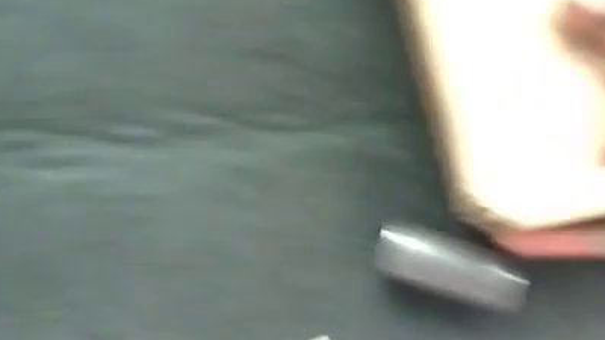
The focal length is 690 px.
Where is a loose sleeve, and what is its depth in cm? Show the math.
Pixel: (449, 265)
Endpoints: (377, 243), (525, 292)
Apparent size = sqrt((525 - 377)^2 + (292 - 243)^2) = 156 px
Actual size: about 4.5 cm
Depth = focal length * actual size / apparent size = 690 * 4.5 / 156 = 19.9 cm
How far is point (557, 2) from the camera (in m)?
0.196
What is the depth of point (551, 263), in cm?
20.2
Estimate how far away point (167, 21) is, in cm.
18.4
